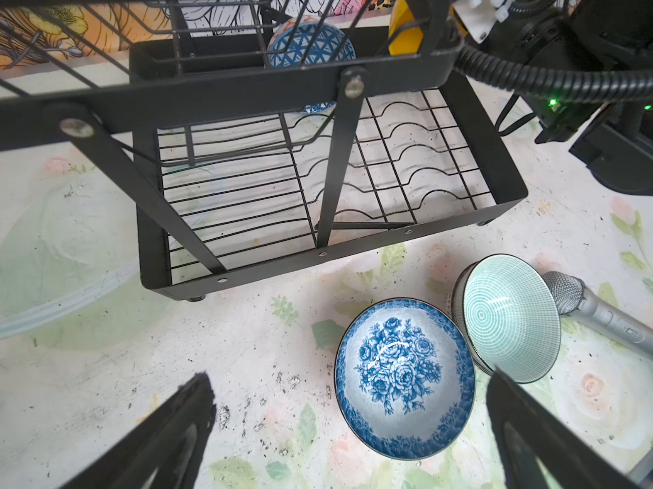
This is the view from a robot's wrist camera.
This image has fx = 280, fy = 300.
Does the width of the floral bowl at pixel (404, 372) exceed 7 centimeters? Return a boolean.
true
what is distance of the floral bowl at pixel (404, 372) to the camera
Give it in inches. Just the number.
11.0
